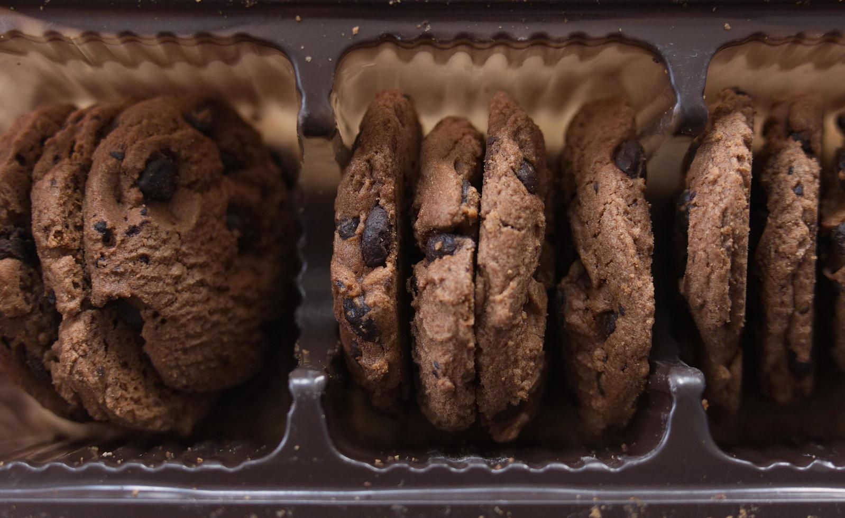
* **length estimate for the chocolate chip cookie at (x=510, y=269):** 5.4 cm
* **distance from camera to the chocolate chip cookie at (x=510, y=269):** 10.3 cm
